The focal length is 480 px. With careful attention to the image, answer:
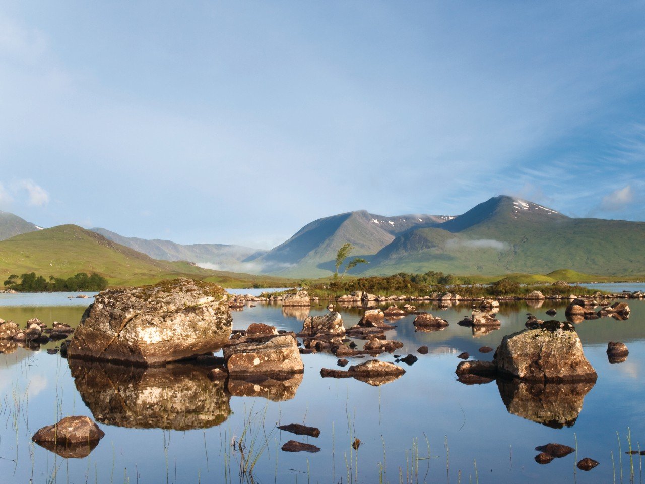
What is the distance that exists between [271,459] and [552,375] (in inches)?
605

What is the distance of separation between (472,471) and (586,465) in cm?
305

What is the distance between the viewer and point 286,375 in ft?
79.3

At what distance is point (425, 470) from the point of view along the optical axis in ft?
41.0

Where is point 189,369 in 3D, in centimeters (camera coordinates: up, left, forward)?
(-693, 720, 2628)

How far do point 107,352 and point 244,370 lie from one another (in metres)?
9.55

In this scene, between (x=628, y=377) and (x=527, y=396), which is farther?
(x=628, y=377)

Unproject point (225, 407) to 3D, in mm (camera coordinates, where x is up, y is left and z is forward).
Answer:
(-6232, 3663, 18297)

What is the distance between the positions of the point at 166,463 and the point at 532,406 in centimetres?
1337

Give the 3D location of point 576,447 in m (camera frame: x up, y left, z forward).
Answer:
(-5.95, -7.33, 14.00)

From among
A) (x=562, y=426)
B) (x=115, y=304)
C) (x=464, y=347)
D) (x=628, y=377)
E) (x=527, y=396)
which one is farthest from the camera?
(x=464, y=347)

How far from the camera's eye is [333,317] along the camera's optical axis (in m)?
41.4

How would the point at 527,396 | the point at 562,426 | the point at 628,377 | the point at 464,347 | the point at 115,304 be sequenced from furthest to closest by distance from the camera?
1. the point at 464,347
2. the point at 115,304
3. the point at 628,377
4. the point at 527,396
5. the point at 562,426

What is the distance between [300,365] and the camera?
25.2 m

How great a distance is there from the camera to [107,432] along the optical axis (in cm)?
1537

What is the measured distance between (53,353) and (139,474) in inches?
952

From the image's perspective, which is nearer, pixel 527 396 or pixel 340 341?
pixel 527 396

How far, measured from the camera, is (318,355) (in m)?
30.8

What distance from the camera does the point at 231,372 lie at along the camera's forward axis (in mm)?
24438

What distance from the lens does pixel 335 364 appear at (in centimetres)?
2720

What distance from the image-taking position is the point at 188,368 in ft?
87.2

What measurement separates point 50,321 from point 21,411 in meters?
41.5

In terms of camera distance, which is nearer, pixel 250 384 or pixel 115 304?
pixel 250 384
